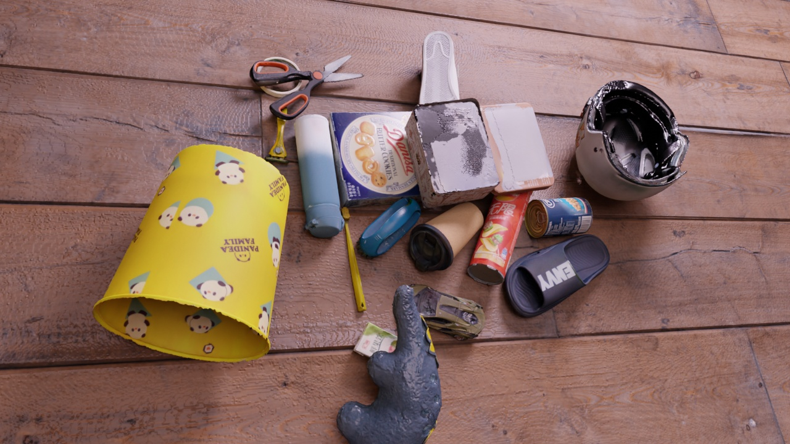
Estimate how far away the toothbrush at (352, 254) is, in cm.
98.4
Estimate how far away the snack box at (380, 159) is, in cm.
106.5
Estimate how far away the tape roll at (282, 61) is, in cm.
108.4
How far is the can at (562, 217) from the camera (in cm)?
111.8
